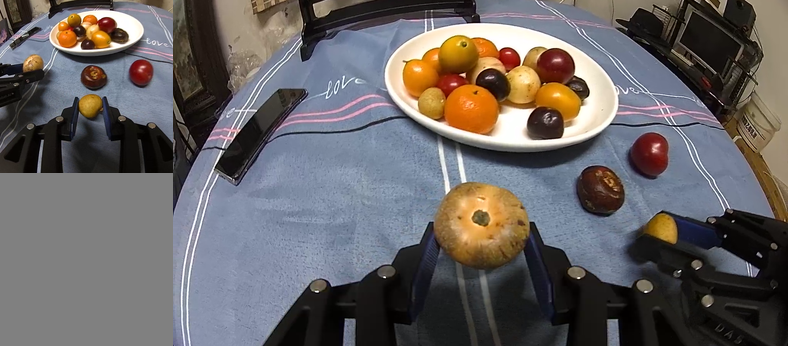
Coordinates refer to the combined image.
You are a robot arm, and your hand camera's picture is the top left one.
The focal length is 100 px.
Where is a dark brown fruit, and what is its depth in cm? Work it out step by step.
Position in the image: (93, 77)
Edge pixels: (80, 77), (107, 77)
Size in pixels = 107 - 80 = 27 px
Real size ~ 4.1 cm
Depth = focal length * real size / size in pixels = 100 * 4.1 / 27 = 15.2 cm
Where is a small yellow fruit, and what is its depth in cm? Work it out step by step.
Position in the image: (90, 106)
Edge pixels: (83, 116), (96, 94)
Size in pixels = sqrt((96 - 83)**2 + (116 - 94)**2) = 26 px
Real size ~ 2.8 cm
Depth = focal length * real size / size in pixels = 100 * 2.8 / 26 = 10.8 cm
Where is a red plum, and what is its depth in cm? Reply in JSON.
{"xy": [141, 72], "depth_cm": 13.3}
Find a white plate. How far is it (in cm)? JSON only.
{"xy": [134, 33], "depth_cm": 22.3}
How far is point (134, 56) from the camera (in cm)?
19.4
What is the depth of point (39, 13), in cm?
119.7
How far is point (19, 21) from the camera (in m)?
1.167
